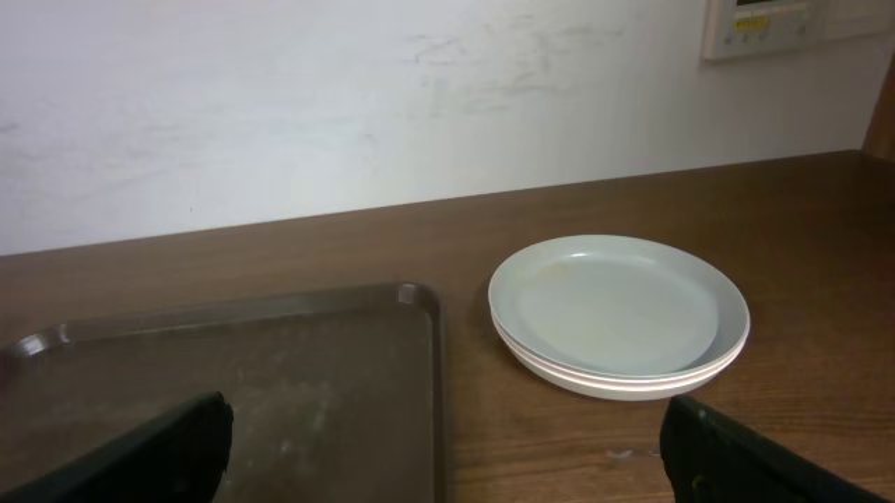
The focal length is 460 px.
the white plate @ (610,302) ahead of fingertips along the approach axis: 0.256 m.
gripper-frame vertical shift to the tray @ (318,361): Down: 0.164 m.
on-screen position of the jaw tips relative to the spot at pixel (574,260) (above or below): Below.
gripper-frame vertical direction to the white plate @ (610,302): Down.
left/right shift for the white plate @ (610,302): Right: 0.138 m.
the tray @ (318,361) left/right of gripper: Left.
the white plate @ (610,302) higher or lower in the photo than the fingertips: Higher.
